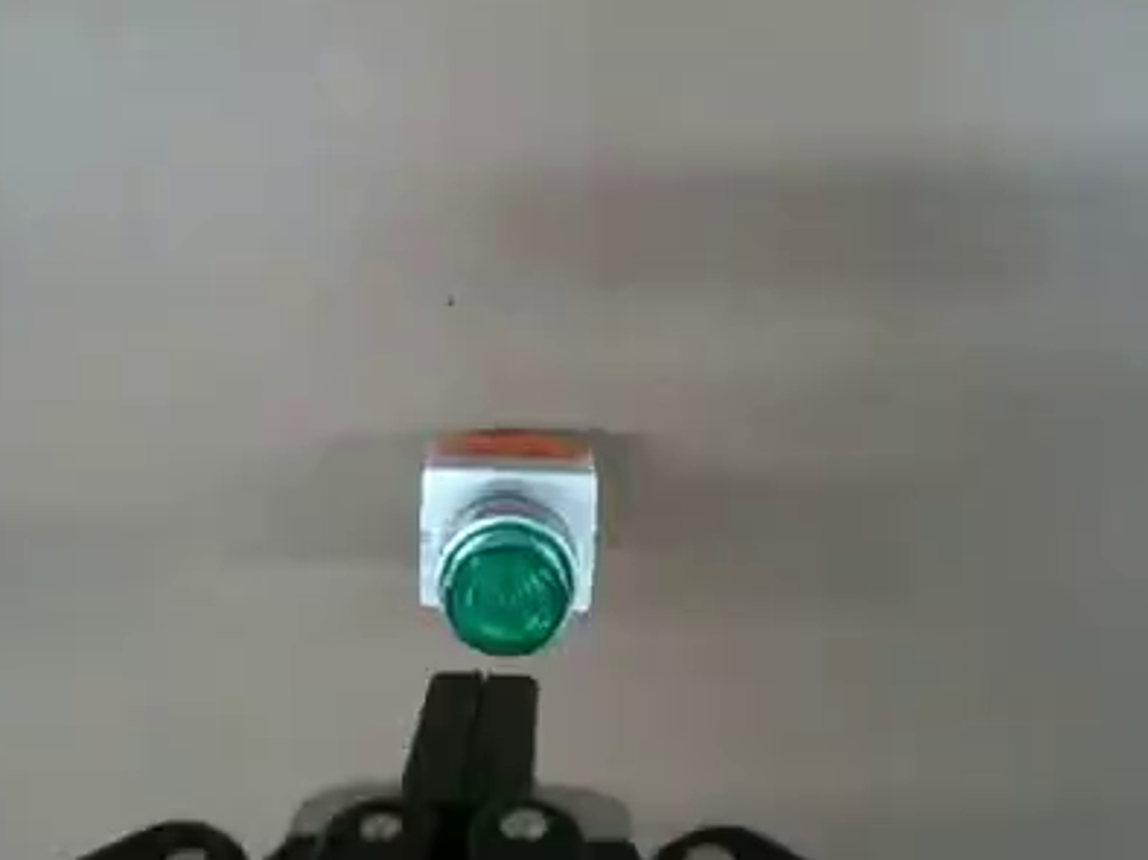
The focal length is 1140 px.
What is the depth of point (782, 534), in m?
0.282
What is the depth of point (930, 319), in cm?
27.3
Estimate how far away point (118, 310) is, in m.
0.268
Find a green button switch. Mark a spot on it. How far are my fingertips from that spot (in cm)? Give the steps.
Where the fingertips would meet: pixel (487, 736), depth ≈ 15.6 cm
Green button switch: pixel (505, 572), depth ≈ 21.0 cm
Ahead = object depth − fingertip depth = 21.0 − 15.6 = 5.4 cm
Right of the fingertips ≈ 0.1 cm
Down from the fingertips ≈ -1.3 cm
Straight-line distance = √(ahead² + right² + down²) = √(5.4² + 0.1² + (-1.3)²) = 5.6 cm
